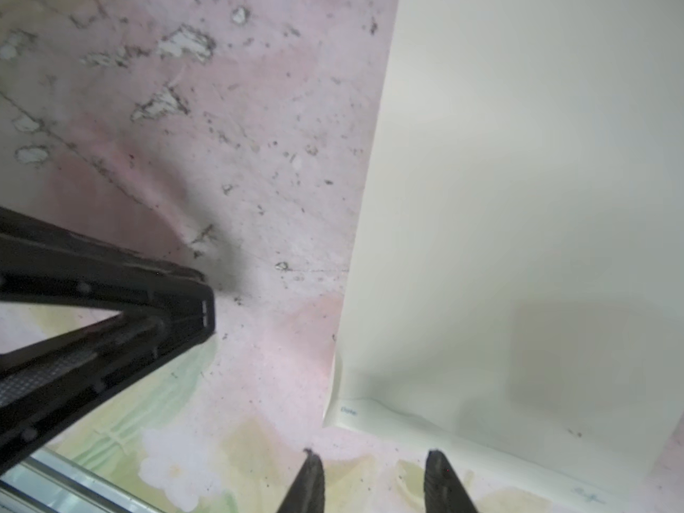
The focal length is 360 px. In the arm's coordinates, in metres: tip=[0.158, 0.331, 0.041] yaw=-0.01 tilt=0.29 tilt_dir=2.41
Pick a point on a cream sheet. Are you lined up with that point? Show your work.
Cream sheet: pixel (588, 146)
Going straight down, the gripper lands at: (391, 405)
Error right in the image ≈ 0.046 m
Error up in the image ≈ 0.077 m
Image right, in the arm's axes = (cos(yaw), sin(yaw)) = (cos(-0.01), sin(-0.01)) = (1.000, -0.010)
Image up, in the arm's axes = (-sin(yaw), cos(yaw)) = (0.010, 1.000)
Move = error right × image right + error up × image up = 0.046 × (1.000, -0.010) + 0.077 × (0.010, 1.000) = (0.047, 0.077) m
New position = tip + move = (0.158, 0.331) + (0.047, 0.077) = (0.205, 0.408) m
Length of the move = √(0.047² + 0.077²) = 0.090 m
Lined up (within 0.02 m)? 0.090 ≥ 0.02, so no
